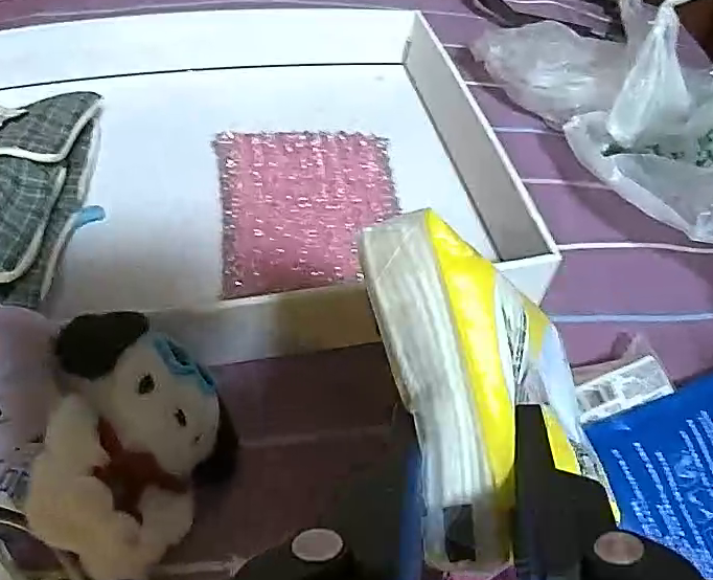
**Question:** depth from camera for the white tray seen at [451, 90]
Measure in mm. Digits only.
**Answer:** 312

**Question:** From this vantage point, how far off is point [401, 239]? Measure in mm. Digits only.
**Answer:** 117

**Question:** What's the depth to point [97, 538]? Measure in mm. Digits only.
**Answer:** 153

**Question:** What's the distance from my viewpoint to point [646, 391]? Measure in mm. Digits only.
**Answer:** 236

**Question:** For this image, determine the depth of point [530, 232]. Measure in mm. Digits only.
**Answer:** 253

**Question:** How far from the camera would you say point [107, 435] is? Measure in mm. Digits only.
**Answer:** 168

